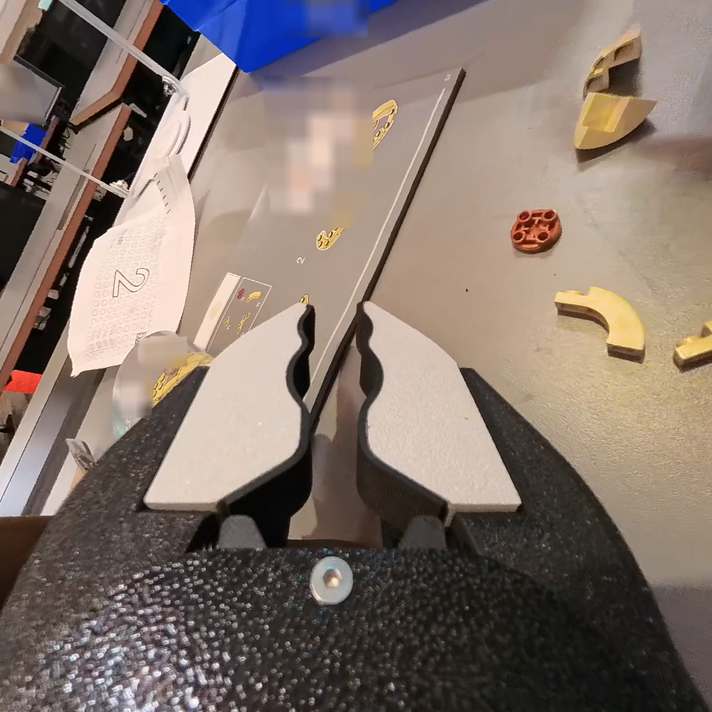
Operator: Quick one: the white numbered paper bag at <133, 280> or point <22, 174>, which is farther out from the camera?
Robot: The more distant is point <22, 174>.
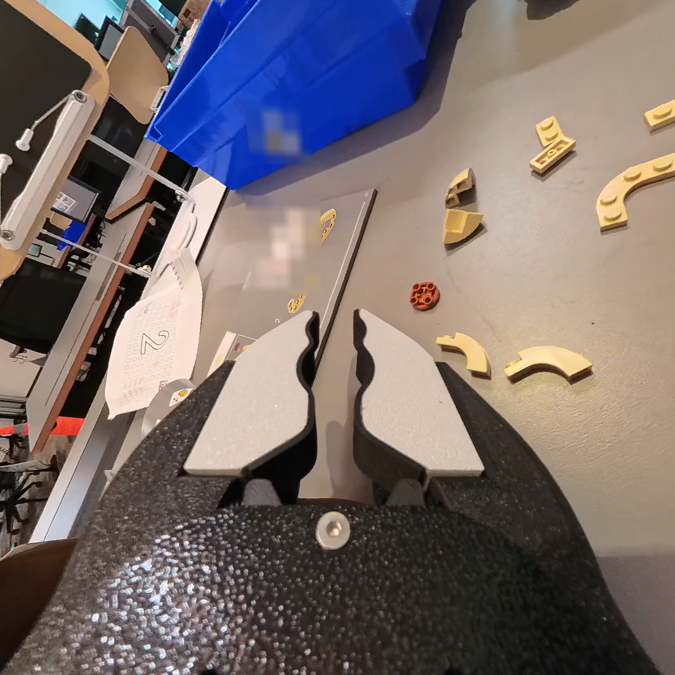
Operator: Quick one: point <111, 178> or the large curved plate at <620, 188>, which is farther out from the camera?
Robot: The more distant is point <111, 178>.
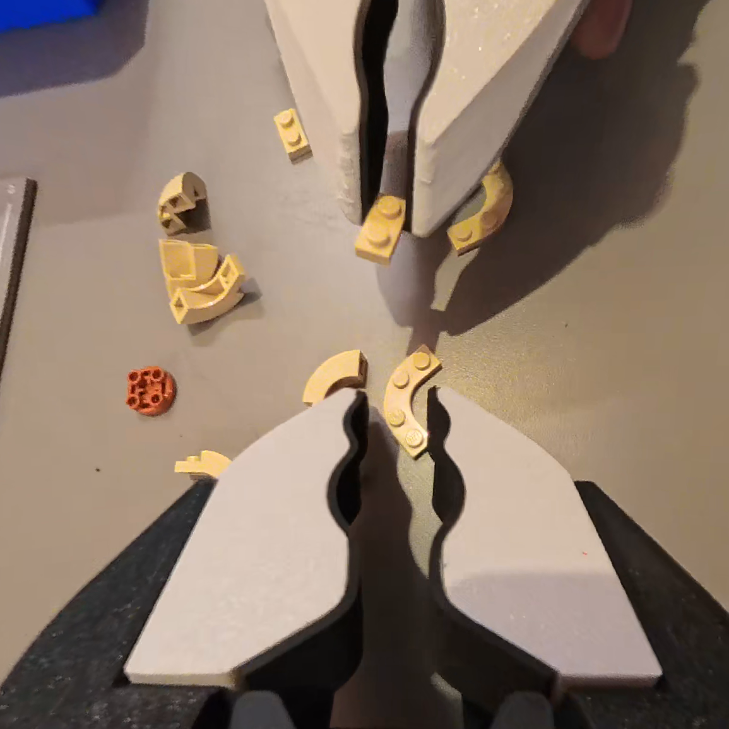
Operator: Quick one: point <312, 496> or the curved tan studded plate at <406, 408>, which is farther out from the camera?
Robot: The more distant is the curved tan studded plate at <406, 408>.
